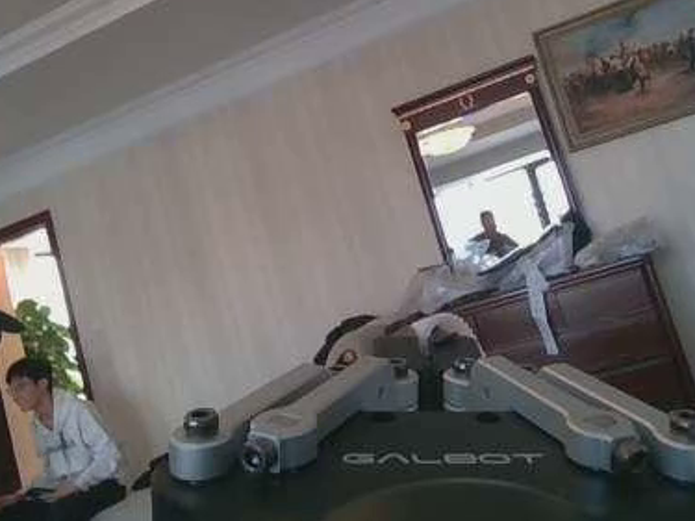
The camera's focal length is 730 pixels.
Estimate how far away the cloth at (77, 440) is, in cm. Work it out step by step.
Actual span: about 43.2 cm
Edges: (76, 397), (79, 485)
Span in pixels = sqrt((79 - 76)^2 + (485 - 397)^2) = 88 px
Depth = focal length * actual span / span in pixels = 730 * 43.2 / 88 = 358.4 cm
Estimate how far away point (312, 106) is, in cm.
397.2
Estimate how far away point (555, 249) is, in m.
3.08
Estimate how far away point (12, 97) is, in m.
3.73
